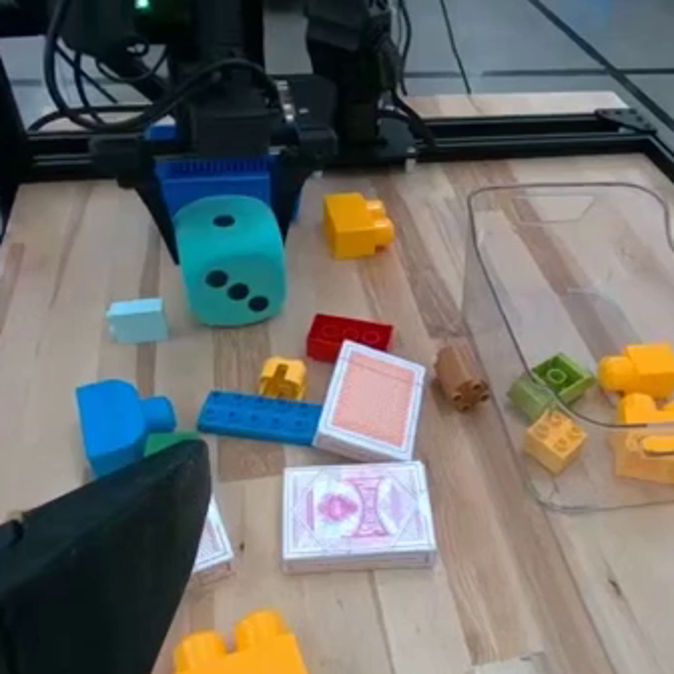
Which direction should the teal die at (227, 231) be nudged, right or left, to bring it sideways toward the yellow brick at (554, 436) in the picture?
right

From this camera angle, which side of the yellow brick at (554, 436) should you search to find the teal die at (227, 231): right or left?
left

